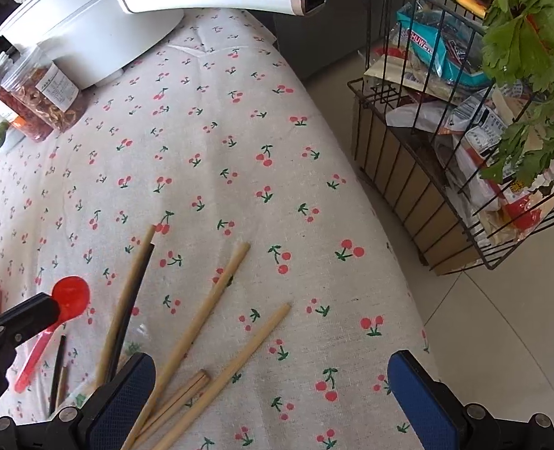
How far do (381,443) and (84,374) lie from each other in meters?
0.211

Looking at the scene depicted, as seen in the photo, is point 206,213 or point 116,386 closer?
point 116,386

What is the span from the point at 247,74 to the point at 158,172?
0.125 m

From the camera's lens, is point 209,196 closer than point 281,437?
No

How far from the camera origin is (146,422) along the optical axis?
132 millimetres

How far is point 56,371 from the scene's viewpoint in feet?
0.495

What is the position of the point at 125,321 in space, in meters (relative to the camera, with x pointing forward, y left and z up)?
(0.146, 0.095, -0.056)

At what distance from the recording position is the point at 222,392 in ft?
0.448

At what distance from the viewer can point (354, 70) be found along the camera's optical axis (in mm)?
650

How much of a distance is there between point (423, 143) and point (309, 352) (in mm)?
289

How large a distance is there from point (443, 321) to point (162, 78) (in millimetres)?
566

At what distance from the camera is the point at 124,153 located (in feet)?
0.732

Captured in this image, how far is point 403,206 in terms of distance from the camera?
40.3 cm

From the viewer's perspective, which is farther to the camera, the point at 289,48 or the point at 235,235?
the point at 289,48

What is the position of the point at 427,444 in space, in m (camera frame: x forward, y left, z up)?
(0.058, -0.049, -0.066)

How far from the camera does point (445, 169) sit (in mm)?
275

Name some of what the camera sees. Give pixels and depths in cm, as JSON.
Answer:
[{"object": "black chopstick", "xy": [132, 298], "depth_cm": 15.6}, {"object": "loose wooden chopsticks", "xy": [191, 329], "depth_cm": 15.3}]

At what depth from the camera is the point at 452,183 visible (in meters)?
0.271
